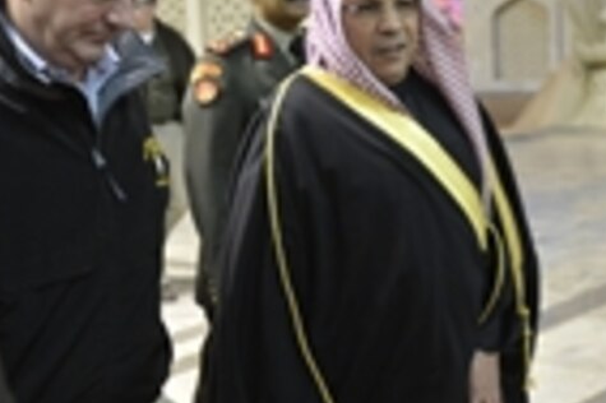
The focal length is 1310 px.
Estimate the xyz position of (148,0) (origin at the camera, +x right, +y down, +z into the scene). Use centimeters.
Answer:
(-29, -37, 242)

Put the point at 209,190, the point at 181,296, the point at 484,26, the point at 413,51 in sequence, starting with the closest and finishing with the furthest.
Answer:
the point at 413,51 < the point at 209,190 < the point at 181,296 < the point at 484,26

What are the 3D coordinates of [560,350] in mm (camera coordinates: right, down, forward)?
(1065, 615, 5431)

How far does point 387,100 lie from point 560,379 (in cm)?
279

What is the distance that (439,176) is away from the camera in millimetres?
2413

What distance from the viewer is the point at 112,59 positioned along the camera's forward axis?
2.19 m

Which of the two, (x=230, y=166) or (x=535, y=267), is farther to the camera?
(x=230, y=166)

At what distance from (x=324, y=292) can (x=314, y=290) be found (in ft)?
0.07

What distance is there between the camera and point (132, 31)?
2152 millimetres

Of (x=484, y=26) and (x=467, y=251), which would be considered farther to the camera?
(x=484, y=26)

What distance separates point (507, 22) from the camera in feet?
65.5

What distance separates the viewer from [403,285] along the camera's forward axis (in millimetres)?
2386

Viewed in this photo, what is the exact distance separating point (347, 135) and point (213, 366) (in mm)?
546

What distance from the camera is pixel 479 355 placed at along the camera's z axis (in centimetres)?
248

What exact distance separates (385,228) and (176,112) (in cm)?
347

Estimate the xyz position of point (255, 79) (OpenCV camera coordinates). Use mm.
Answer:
(-125, -321, 3451)

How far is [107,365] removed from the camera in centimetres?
207

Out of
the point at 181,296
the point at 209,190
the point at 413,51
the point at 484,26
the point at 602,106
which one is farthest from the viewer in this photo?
the point at 484,26

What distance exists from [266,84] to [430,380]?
49.5 inches

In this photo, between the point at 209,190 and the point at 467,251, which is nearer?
the point at 467,251

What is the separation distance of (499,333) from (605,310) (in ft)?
12.2

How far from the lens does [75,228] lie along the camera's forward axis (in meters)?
2.04

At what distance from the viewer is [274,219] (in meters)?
2.44
